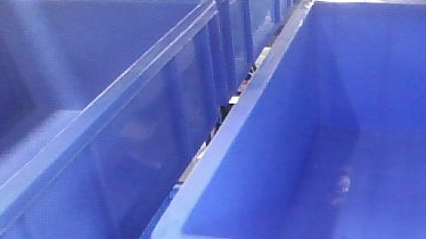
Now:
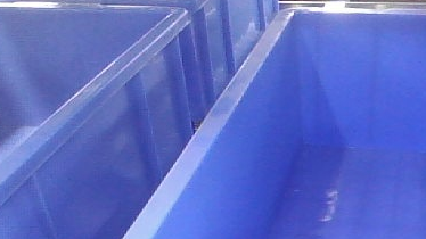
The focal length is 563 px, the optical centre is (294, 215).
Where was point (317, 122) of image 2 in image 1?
[333, 105]
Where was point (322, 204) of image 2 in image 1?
[340, 177]
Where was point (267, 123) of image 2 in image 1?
[290, 102]
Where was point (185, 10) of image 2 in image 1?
[213, 1]
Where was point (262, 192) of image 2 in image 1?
[286, 165]
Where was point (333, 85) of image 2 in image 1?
[348, 71]
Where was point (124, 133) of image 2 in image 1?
[162, 111]
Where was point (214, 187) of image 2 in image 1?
[249, 153]
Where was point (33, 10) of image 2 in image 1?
[72, 1]
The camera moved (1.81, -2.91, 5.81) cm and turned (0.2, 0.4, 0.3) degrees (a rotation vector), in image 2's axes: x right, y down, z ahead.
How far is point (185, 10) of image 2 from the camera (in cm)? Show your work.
In image 1: (213, 1)
Lens distortion: small
Without the rotation = (213, 1) rotated by (-0.2, -0.4, -0.3) degrees = (208, 3)
Parallax in x = 208 - 185 = 23 px
Pixels from centre = 208 - 294 = -86 px
Depth = (focal length * move right - pixels from centre * move ahead) / parallax = (563 * 1.81 - (-86) * 5.81) / 23 = (1019.03 - (-499.66)) / 23 = 1518.69 / 23 = 66.0 cm
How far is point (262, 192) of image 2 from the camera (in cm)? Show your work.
In image 1: (286, 165)
Lens distortion: small
Without the rotation = (286, 165) rotated by (-0.2, -0.4, -0.3) degrees = (282, 167)
Parallax in y = 167 - 192 = -25 px
Pixels from centre = 167 - 215 = -48 px
Depth = (focal length * move down - pixels from centre * move ahead) / parallax = (563 * (-2.91) - (-48) * 5.81) / (-25) = (-1638.33 - (-278.88)) / (-25) = -1359.45 / (-25) = 54.4 cm
